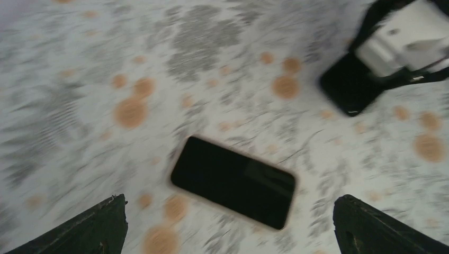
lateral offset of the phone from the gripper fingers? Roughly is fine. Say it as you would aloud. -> Right: fourteen millimetres.
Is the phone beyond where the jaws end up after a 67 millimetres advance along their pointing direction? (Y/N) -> Y.
